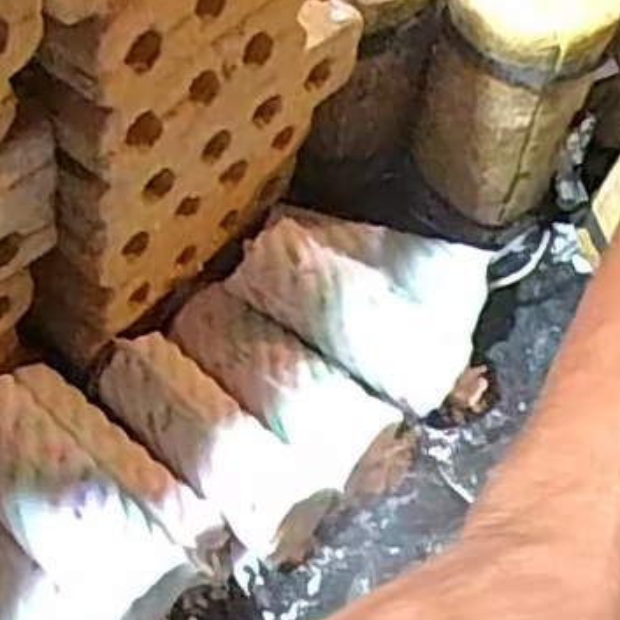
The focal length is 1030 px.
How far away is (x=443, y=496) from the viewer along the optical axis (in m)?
0.570

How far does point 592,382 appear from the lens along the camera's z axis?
0.306 metres

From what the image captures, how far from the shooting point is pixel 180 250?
1.846 feet

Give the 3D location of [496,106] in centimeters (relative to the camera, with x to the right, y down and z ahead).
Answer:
(10.4, -11.4, 59.2)

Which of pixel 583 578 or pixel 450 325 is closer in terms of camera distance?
pixel 583 578

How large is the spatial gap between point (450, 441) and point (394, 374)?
0.058 m

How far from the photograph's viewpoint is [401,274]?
0.594 m

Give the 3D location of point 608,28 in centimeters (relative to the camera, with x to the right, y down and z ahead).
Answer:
(15.9, -15.0, 57.0)

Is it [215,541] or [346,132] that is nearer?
[215,541]

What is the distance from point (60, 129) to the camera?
43.2 centimetres

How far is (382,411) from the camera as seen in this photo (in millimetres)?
564

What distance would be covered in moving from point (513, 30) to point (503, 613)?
393 mm

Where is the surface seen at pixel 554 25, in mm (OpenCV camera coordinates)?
(128, -150, 563)

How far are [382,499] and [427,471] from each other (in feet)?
0.112

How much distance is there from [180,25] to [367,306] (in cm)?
20.2

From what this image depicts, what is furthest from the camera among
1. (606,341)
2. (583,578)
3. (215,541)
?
(215,541)

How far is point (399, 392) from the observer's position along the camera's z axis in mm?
574

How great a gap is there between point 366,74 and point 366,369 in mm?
173

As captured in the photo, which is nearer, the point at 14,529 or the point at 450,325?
the point at 14,529

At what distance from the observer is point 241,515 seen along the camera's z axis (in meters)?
0.525

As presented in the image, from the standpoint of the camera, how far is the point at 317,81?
0.544 m

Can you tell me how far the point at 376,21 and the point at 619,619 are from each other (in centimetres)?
40.3

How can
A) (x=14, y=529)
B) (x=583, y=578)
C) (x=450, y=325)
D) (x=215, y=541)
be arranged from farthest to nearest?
(x=450, y=325), (x=215, y=541), (x=14, y=529), (x=583, y=578)
